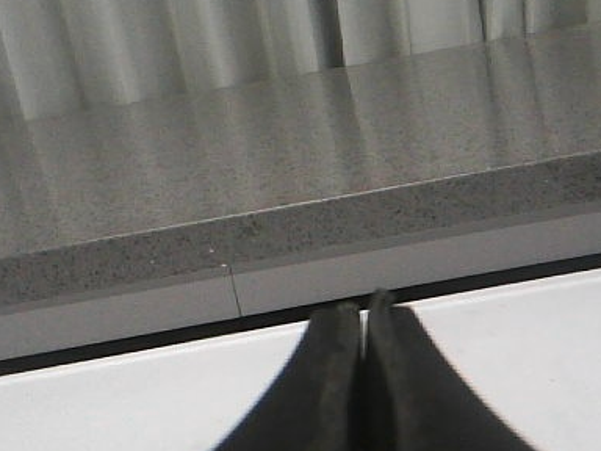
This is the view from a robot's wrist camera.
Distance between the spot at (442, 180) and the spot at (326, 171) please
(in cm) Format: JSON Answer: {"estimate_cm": 11.2}
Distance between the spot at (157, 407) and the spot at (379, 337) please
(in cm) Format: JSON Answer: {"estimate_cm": 44.8}
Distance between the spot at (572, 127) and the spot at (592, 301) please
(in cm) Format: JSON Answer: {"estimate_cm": 15.7}
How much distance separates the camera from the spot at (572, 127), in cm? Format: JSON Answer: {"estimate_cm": 61.8}
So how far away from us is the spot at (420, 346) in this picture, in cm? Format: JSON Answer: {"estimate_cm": 10.6}
